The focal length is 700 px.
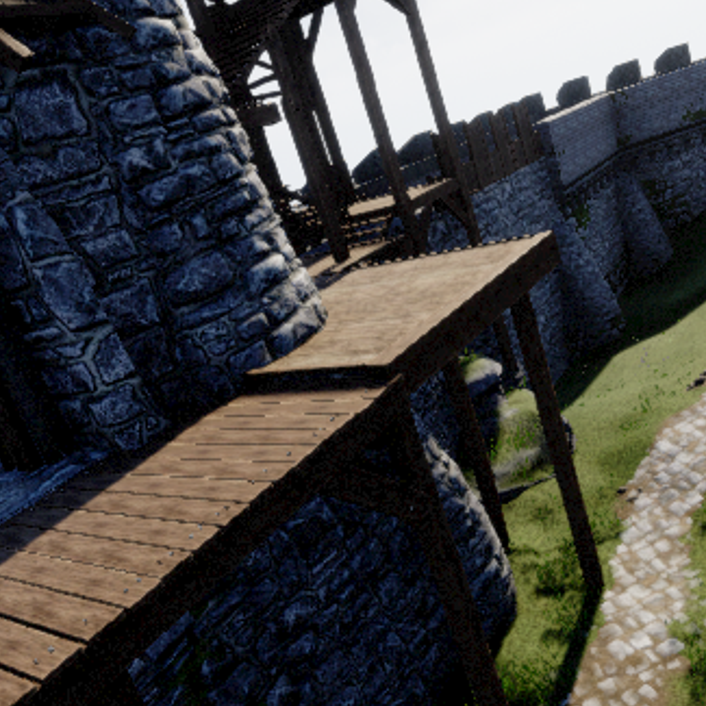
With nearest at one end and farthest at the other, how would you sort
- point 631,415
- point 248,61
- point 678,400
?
1. point 248,61
2. point 678,400
3. point 631,415

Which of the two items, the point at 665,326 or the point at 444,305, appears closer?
the point at 444,305

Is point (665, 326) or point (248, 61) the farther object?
point (665, 326)

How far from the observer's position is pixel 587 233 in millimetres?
29541

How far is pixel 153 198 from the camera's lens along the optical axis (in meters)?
8.64

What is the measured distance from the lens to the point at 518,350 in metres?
23.7

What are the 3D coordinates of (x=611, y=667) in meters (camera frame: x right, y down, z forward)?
(3.75, 4.54, 9.87)

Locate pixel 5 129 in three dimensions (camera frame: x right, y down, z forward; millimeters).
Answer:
(-3601, -2346, 7516)

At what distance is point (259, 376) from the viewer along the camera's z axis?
8814mm

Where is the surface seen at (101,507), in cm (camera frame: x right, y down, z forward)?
(-238, 146, 686)

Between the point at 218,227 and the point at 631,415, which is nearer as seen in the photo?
the point at 218,227

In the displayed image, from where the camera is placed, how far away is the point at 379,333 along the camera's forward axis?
8863 millimetres

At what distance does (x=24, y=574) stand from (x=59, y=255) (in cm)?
334

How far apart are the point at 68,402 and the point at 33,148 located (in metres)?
2.88

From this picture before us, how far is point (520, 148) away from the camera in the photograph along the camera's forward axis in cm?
2494

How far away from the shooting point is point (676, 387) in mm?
18398

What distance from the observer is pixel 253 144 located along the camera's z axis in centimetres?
1617

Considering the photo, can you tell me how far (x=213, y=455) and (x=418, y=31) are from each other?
14.8 m

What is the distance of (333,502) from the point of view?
9.94 metres

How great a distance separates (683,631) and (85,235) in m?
9.74

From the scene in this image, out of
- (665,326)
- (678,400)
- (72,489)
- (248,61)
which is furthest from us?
(665,326)

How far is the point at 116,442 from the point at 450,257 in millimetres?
6374

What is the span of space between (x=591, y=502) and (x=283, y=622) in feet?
27.9
